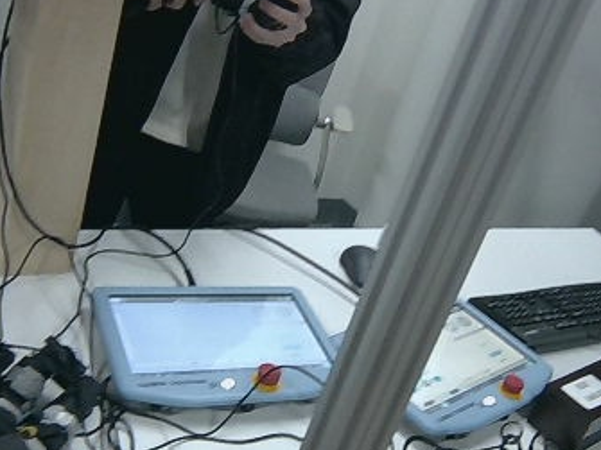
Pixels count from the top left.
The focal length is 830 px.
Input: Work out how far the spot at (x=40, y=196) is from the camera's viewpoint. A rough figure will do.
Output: 1106 mm
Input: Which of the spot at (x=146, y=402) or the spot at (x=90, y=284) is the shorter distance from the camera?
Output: the spot at (x=146, y=402)
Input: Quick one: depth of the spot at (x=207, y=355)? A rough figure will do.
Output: 1091 mm
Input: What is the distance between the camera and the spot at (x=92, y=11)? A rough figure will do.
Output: 1030 mm
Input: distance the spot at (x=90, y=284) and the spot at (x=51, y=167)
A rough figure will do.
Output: 179 mm
